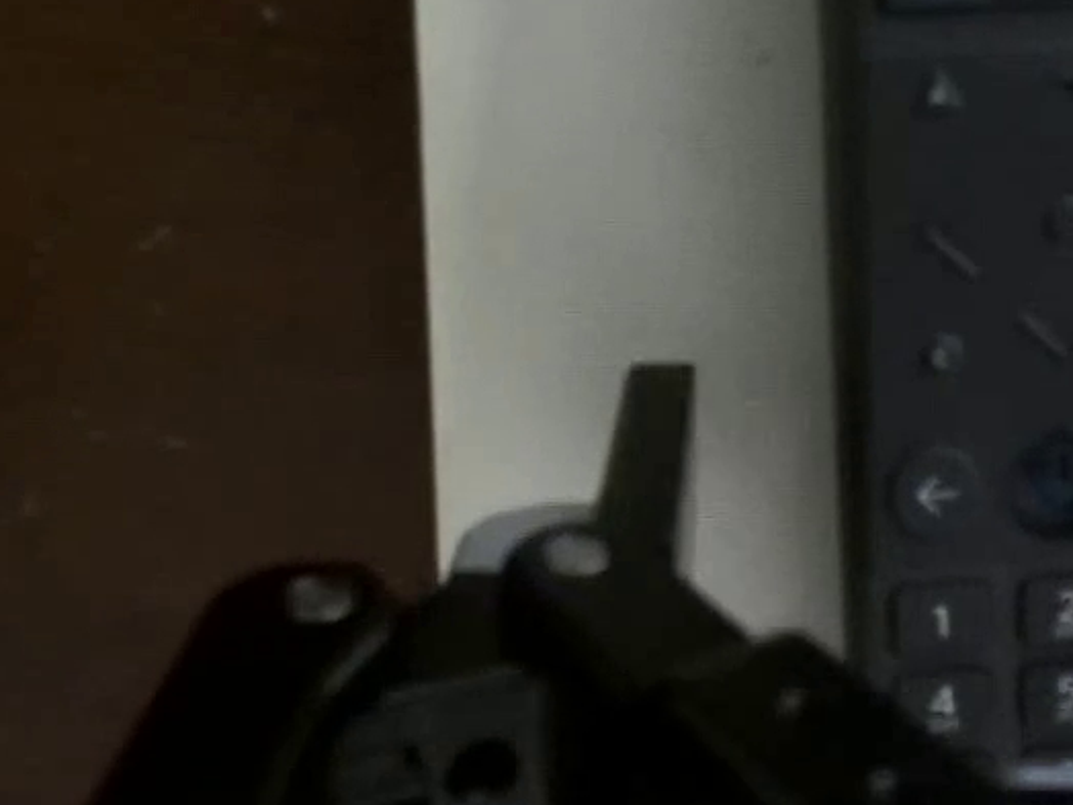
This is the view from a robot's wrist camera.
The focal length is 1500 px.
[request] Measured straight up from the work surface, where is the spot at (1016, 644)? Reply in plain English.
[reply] It's 3 cm up.
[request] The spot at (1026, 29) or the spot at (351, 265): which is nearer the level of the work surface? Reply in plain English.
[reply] It's the spot at (351, 265).
